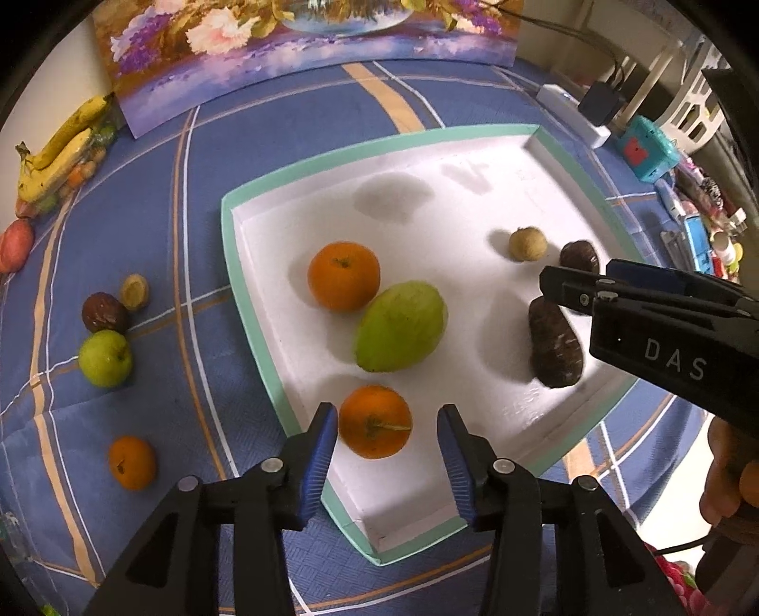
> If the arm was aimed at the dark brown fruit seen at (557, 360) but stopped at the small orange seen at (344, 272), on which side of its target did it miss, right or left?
left
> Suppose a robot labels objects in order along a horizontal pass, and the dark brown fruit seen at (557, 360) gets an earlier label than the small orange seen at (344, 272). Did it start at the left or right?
right
